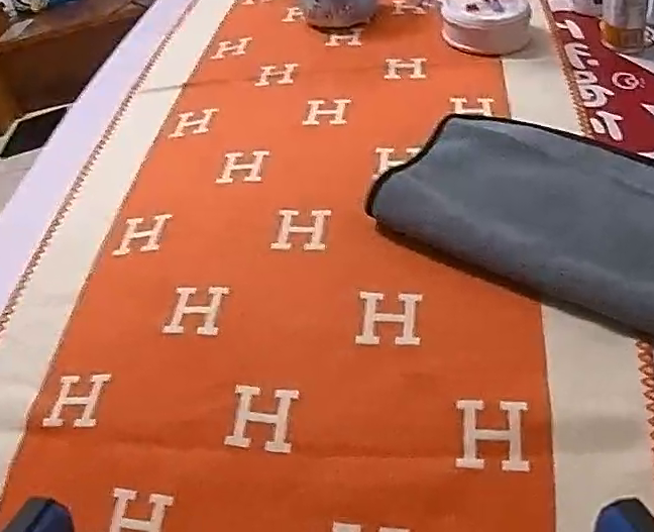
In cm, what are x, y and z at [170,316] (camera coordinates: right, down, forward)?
(-12.2, 3.8, 47.0)

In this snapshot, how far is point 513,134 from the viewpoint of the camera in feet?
1.75

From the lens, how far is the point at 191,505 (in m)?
0.36

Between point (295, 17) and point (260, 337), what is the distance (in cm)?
54.4

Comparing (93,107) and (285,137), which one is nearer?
(285,137)

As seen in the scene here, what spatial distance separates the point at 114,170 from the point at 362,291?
0.33 meters

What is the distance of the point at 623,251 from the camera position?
0.42m

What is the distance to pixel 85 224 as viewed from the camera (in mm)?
572

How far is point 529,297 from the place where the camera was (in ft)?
1.39

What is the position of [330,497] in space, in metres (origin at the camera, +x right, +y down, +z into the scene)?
(0.002, 0.137, 0.348)

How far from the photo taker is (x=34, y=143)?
2257 mm

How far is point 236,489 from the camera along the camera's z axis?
36.1 cm

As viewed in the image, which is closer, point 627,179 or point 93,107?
point 627,179

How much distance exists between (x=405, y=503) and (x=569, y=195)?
0.28 m

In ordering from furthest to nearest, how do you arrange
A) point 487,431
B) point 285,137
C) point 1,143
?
point 1,143
point 285,137
point 487,431

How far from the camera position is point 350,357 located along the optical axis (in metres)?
0.41

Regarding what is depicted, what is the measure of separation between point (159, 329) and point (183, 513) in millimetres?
155

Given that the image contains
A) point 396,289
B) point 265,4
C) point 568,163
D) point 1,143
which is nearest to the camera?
point 396,289

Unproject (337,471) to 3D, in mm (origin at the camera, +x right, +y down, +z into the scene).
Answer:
(6, 124, 358)

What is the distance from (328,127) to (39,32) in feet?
6.97

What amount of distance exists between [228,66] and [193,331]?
41.4 centimetres

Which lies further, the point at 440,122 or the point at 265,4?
the point at 265,4

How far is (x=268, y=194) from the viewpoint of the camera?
548 millimetres
